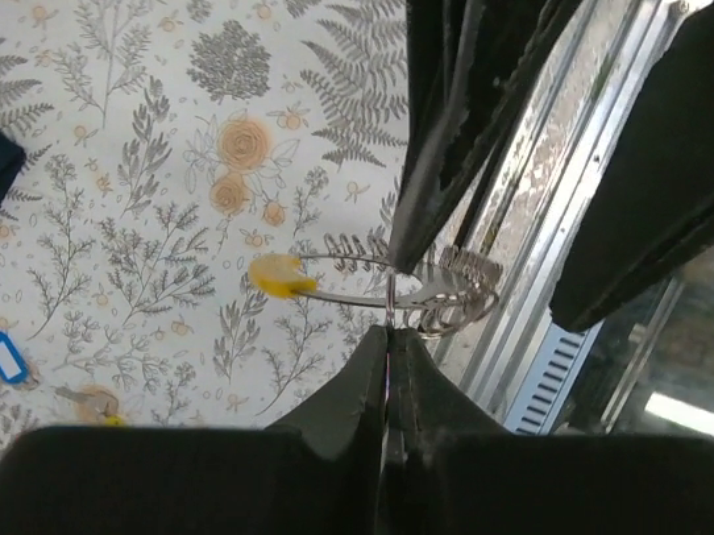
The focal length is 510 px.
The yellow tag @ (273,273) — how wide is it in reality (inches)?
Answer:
1.9 inches
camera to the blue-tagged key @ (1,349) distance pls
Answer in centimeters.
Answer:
42.6 centimeters
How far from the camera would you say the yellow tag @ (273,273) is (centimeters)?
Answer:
41.4 centimeters
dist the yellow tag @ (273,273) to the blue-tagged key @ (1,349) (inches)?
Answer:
9.5 inches
